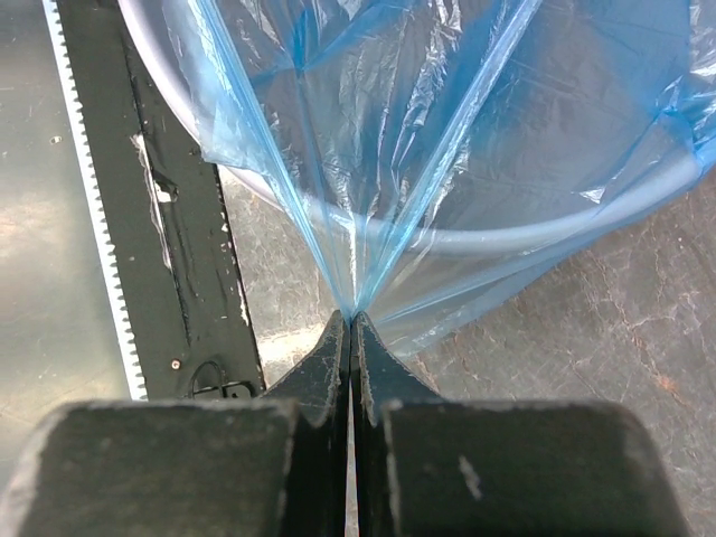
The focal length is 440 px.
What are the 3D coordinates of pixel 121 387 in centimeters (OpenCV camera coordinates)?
(-22.8, 11.4, 42.2)

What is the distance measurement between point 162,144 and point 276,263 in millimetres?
159

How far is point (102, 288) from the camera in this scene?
1.383 ft

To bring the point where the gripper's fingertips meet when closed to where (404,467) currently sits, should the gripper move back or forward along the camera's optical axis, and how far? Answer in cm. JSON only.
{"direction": "back", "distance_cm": 11.7}

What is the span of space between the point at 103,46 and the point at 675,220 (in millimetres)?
569

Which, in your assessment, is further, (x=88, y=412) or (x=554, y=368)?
(x=554, y=368)

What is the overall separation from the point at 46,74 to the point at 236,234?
0.799 ft

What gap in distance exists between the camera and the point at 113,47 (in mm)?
419

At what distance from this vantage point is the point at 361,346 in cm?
11.1

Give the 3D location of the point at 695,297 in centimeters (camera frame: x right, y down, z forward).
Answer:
(31.7, 2.5, 40.6)

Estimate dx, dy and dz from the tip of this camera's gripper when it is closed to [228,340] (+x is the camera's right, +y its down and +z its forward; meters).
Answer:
(-0.120, 0.050, 0.269)

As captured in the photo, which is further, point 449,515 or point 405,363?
point 405,363

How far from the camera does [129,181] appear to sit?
16.51 inches

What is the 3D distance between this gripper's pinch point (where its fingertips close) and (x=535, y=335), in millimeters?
315

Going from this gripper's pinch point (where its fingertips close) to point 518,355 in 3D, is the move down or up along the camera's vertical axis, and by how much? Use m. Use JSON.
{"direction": "down", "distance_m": 0.062}

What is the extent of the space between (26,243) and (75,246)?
50 mm

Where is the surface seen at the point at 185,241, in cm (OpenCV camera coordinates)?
(-16.4, -2.8, 41.9)

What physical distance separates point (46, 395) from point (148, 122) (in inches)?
11.19

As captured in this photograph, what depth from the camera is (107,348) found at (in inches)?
16.61

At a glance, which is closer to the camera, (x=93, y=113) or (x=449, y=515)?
(x=449, y=515)

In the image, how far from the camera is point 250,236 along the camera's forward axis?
0.419 meters

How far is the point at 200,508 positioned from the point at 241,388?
0.405 metres

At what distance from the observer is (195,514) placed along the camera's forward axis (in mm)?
29

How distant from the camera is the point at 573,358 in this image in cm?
41.0

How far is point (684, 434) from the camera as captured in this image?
40.7 centimetres
